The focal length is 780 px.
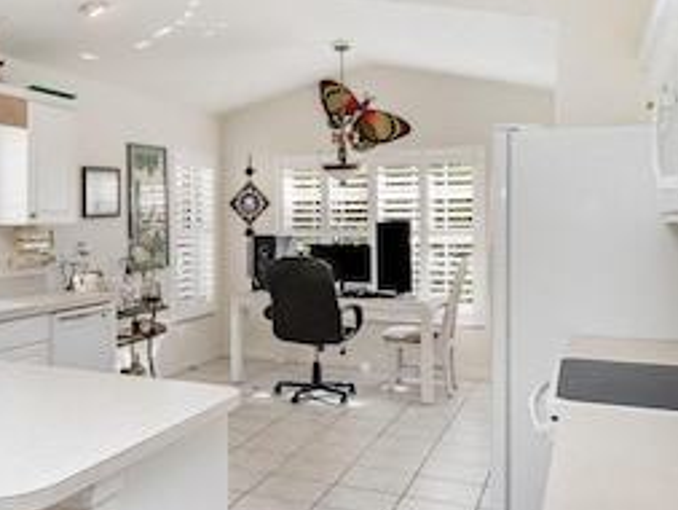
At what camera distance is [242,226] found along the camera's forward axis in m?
7.30

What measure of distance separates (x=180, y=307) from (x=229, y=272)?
1007 millimetres

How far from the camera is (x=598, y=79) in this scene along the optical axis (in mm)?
4080

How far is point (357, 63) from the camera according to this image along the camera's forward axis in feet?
21.9

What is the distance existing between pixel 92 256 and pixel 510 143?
2880 millimetres

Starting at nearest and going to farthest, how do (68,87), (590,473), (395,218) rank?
(590,473), (68,87), (395,218)

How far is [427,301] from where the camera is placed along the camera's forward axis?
5876 millimetres

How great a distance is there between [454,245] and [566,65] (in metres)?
2.91

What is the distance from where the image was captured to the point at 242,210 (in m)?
7.18

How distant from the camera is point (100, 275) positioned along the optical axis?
479 centimetres

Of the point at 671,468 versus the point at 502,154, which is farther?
the point at 502,154

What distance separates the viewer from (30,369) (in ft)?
6.95

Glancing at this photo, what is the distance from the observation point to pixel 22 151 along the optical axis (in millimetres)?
3955

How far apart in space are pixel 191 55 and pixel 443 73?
2.40 metres

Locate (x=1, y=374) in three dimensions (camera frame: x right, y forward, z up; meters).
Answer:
(-0.94, 2.03, -0.34)

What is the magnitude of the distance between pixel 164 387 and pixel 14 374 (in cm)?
45

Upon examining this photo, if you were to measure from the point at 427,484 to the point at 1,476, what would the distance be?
3125mm

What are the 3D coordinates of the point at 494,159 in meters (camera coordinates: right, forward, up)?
(0.63, 3.61, 0.42)

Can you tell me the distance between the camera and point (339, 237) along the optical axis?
706cm

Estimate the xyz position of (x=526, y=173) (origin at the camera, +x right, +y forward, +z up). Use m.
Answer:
(0.73, 3.53, 0.35)

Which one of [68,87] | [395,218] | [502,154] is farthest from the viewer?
[395,218]

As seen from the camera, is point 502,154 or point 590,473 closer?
point 590,473

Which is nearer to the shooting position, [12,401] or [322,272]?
[12,401]
